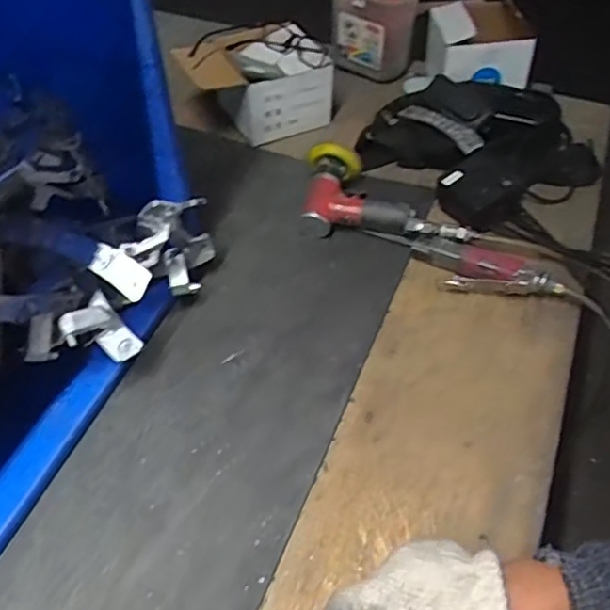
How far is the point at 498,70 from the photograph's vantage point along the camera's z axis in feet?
2.703

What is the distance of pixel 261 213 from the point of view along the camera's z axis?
79.6 centimetres

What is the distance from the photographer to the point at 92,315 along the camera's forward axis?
1.872 ft

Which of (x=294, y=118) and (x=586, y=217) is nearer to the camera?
(x=586, y=217)

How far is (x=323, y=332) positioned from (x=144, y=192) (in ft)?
0.836

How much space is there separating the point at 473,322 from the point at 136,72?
0.420 meters

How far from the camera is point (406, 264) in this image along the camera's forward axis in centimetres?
71.6

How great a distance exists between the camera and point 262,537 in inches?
20.60

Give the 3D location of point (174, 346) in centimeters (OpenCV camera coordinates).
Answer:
(-13.8, 4.4, 65.7)

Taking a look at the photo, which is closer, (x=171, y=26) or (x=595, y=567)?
(x=595, y=567)

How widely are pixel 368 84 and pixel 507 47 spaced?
10.27 inches

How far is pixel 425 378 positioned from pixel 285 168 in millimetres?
372

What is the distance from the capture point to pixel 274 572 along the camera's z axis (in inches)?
19.96

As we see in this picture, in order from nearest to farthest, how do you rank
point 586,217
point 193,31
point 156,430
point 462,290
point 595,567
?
point 595,567 < point 156,430 < point 462,290 < point 586,217 < point 193,31

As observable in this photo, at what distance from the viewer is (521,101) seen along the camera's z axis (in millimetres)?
815

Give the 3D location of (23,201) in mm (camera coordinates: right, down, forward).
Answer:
(-278, -102, 610)

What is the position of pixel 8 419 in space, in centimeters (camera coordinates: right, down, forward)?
(-28.2, 10.9, 59.2)

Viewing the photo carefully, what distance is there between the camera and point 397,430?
587mm

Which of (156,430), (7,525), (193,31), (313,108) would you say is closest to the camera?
(7,525)

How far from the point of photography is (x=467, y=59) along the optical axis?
85.8cm

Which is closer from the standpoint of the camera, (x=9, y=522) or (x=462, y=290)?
(x=9, y=522)

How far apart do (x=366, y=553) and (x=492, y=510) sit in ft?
0.379

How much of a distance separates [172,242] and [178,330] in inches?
3.78
